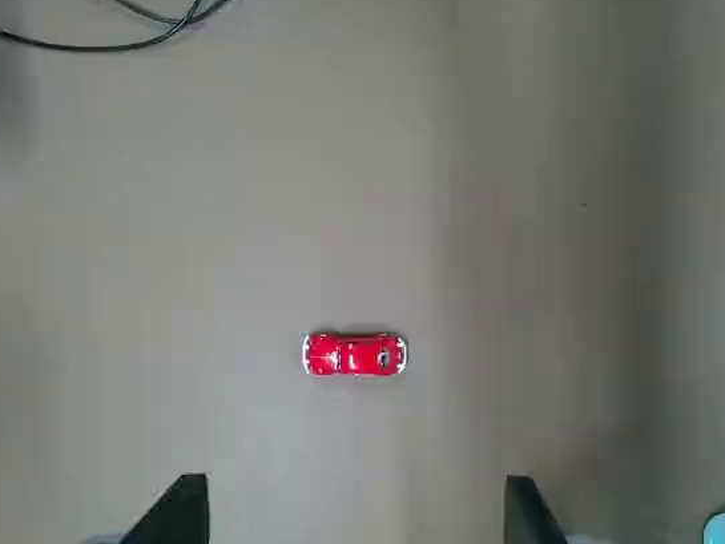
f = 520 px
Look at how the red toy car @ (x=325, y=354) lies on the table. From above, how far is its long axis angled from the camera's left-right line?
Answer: 0 deg.
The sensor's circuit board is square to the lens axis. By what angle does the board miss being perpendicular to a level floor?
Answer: 87 deg.
